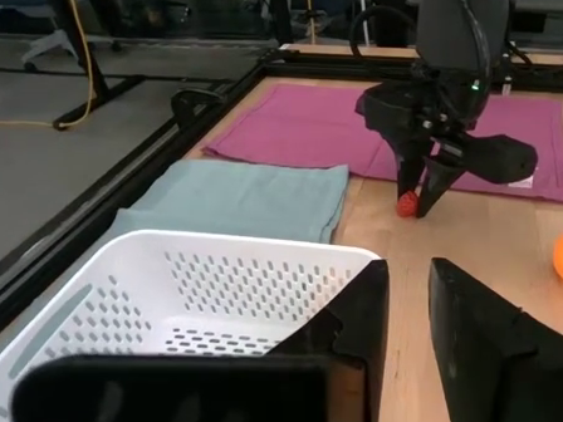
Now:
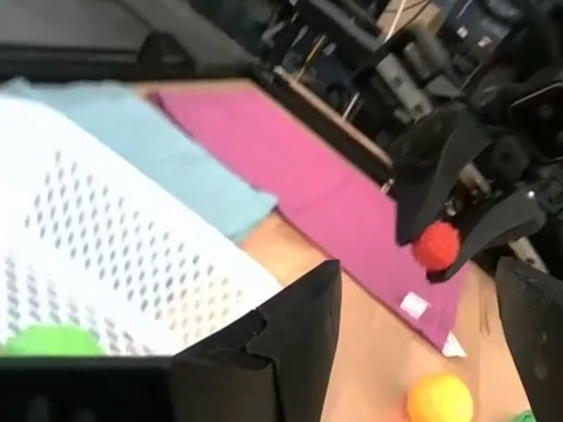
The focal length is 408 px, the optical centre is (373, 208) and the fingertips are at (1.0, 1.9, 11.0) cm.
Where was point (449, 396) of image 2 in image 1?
out of view
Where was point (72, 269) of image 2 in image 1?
[234, 320]
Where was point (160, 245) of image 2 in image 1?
[272, 273]
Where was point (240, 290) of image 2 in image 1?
[347, 270]
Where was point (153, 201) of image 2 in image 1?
[244, 247]
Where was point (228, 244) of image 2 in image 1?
[314, 244]
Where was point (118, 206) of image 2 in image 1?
[226, 264]
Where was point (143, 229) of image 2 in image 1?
[253, 269]
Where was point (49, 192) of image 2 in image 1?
[183, 281]
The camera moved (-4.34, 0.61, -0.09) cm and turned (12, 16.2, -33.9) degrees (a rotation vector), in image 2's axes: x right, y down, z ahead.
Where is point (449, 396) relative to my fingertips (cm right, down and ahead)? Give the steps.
In image 1: out of view, so can't triangulate
Depth: about 33.0 cm
Right of the camera = (x - centre x) * depth / focal length = (449 - 373) * 33.0 / 408 = 6.1 cm
Down from the camera = (y - centre y) * depth / focal length = (396 - 208) * 33.0 / 408 = 15.2 cm
Offset = (right, down, depth) - fingertips = (6.1, 15.2, 33.0) - (1.0, 1.9, 11.0) = (5.1, 13.3, 22.0) cm
Between the fingers? no
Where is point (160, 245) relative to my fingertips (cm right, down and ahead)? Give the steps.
In image 1: (272, 273)
Lens distortion: small
With the camera's turn undone = (272, 273) rotated by (-12, -16.2, 33.9) degrees = (84, 256)
Shift in x = 84 - 160 = -76 px
Pixels from centre = 84 - 373 = -289 px
Depth = (focal length * move right - pixels from centre * move ahead) / shift = (408 * (-4.34) - (-289) * (-0.09)) / (-76) = (-1770.72 - 26.01) / (-76) = -1796.73 / (-76) = 23.6 cm
Right of the camera = (x - centre x) * depth / focal length = (160 - 373) * 23.6 / 408 = -12.3 cm
Down from the camera = (y - centre y) * depth / focal length = (245 - 208) * 23.6 / 408 = 2.1 cm
Offset = (right, down, depth) - fingertips = (-12.3, 2.1, 23.6) - (1.0, 1.9, 11.0) = (-13.3, 0.2, 12.6) cm
Between the fingers? no
